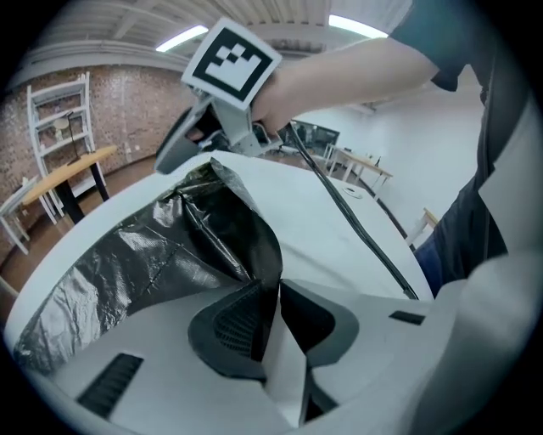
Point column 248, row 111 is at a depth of 10.7cm.
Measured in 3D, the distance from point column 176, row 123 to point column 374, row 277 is 35.3cm.
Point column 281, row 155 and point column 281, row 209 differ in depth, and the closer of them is point column 281, row 209.
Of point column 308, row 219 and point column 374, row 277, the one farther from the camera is point column 308, row 219.
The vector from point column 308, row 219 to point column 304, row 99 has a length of 17.4cm.
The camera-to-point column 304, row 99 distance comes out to 11.9cm.
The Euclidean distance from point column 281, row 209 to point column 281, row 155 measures 474.8cm.
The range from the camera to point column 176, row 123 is 13.8cm.
